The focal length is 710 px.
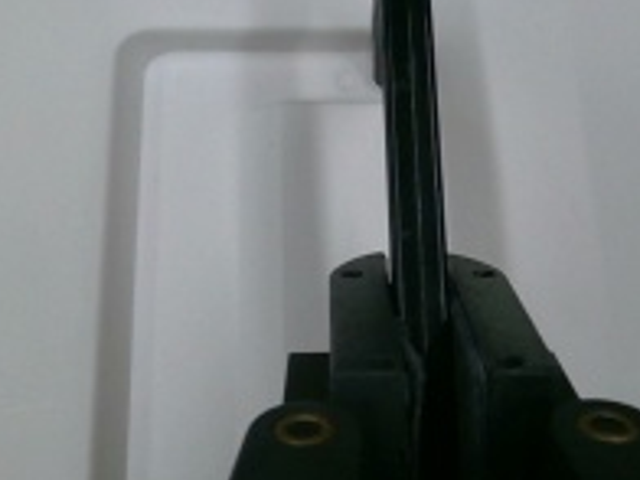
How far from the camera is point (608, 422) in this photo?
73mm

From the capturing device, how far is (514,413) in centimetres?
7.6

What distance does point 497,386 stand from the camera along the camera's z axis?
2.98 inches

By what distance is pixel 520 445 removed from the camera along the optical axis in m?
0.077
